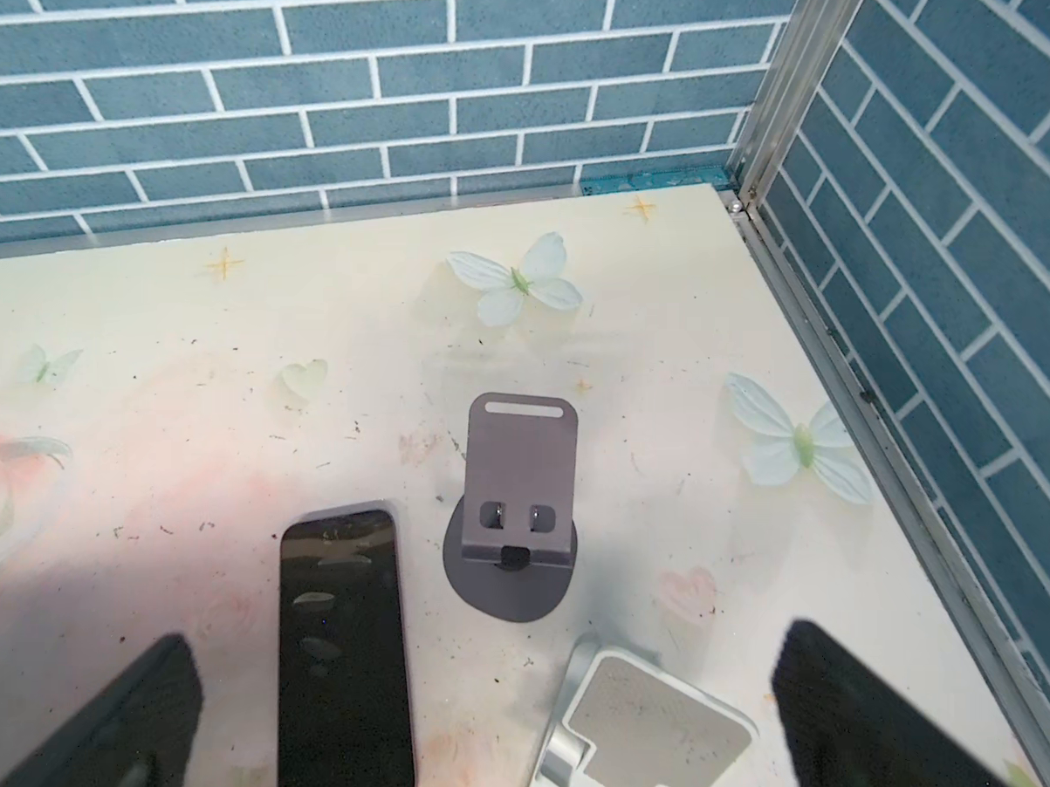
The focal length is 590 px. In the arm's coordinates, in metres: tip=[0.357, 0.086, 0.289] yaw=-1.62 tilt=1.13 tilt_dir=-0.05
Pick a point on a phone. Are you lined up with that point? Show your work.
Phone: pixel (344, 694)
Going straight down, the gripper lands at: (472, 768)
Error right in the picture ≈ -0.071 m
Error up in the picture ≈ 0.031 m
Picture right, in the arm's axes = (cos(yaw), sin(yaw)) = (cos(-1.62), sin(-1.62)) = (-0.049, -0.999)
Picture up, in the arm's axes = (-sin(yaw), cos(yaw)) = (0.999, -0.049)
Move = error right · picture right + error up · picture up = -0.071 · (-0.049, -0.999) + 0.031 · (0.999, -0.049) = (0.034, 0.069) m
Goal = tip + move = (0.357, 0.086) + (0.034, 0.069) = (0.391, 0.155) m
Length of the move = √(0.034² + 0.069²) = 0.077 m
Lined up (within 0.02 m)? 0.077 ≥ 0.02, so no
